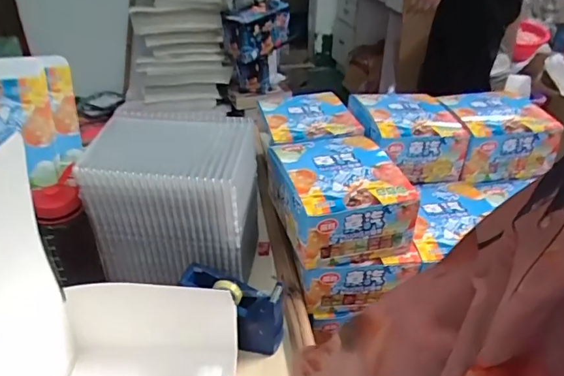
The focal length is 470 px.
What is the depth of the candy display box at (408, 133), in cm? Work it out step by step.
Endpoints: (372, 94), (456, 181)
Physical size ≈ 21.8 cm
Apparent size = √((456 − 372)² + (181 − 94)²) = 121 px
Distance = focal length × physical size ÷ apparent size = 470 × 21.8 ÷ 121 = 84.7 cm
